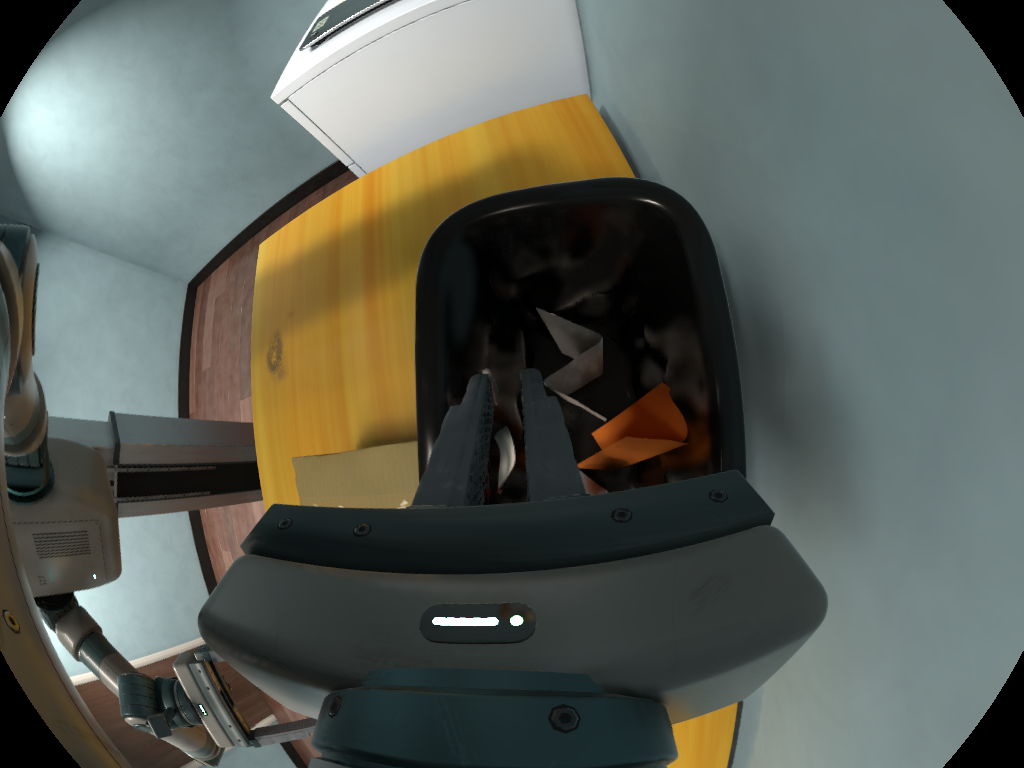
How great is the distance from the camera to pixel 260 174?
50.74 inches

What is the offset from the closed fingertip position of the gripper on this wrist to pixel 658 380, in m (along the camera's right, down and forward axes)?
(0.111, -0.006, 0.034)

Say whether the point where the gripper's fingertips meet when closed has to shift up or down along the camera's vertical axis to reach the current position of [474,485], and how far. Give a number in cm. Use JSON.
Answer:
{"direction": "down", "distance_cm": 3.0}

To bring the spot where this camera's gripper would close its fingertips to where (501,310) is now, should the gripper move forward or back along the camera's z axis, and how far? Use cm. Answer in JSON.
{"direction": "forward", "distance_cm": 4.8}

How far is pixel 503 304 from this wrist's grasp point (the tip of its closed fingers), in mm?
80

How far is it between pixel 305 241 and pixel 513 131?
1.226 feet

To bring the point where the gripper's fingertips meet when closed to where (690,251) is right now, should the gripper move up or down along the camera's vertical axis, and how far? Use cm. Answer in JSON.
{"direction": "up", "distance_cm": 7.6}

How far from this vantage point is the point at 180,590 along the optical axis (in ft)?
4.017

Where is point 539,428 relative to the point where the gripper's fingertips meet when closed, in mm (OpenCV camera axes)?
(14, 13, -76)

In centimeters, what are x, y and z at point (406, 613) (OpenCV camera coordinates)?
(-1.8, 3.9, 4.9)

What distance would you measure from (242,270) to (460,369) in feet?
7.809

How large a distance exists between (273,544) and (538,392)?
12.9 cm

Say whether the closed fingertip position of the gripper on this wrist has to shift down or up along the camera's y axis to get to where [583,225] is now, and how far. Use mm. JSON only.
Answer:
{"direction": "up", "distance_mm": 103}

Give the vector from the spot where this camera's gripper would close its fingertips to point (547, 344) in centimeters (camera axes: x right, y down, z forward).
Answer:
(3.8, -4.3, 13.6)

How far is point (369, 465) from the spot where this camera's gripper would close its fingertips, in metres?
0.148

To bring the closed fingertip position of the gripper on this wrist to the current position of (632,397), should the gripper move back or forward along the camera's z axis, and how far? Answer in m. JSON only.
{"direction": "forward", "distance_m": 0.107}

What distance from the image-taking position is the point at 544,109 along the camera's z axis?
0.390 m

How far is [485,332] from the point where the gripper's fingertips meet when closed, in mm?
42

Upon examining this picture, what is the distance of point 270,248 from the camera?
19.94 inches

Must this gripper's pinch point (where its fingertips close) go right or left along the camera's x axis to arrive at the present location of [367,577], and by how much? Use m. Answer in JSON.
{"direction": "left", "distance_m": 0.025}
